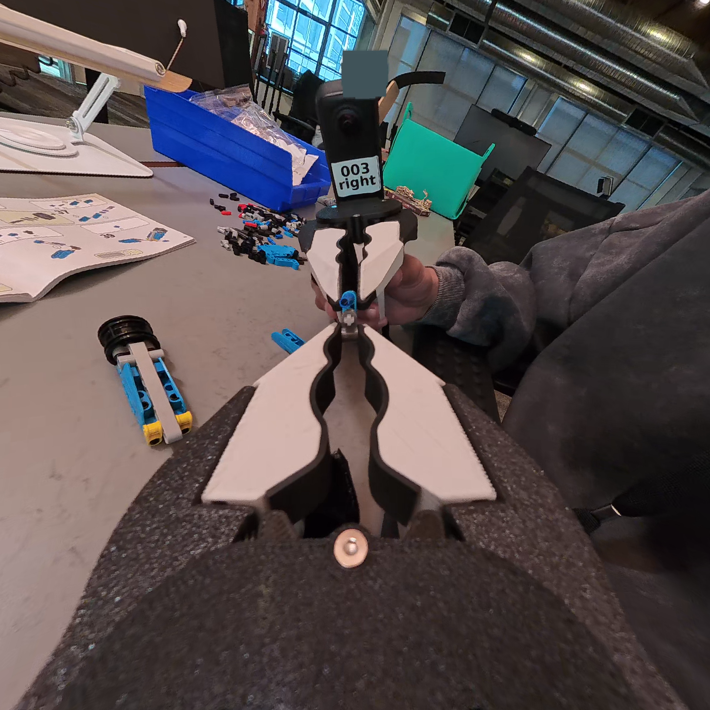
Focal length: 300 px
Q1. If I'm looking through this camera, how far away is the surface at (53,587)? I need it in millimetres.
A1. approximately 121 millimetres

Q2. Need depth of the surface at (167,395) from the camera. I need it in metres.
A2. approximately 0.18 metres

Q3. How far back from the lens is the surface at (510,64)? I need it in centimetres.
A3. approximately 498 centimetres

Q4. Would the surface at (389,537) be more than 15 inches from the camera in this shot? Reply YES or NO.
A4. NO

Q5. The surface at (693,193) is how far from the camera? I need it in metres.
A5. approximately 4.93 metres

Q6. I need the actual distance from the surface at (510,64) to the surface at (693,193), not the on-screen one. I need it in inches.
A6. approximately 147 inches

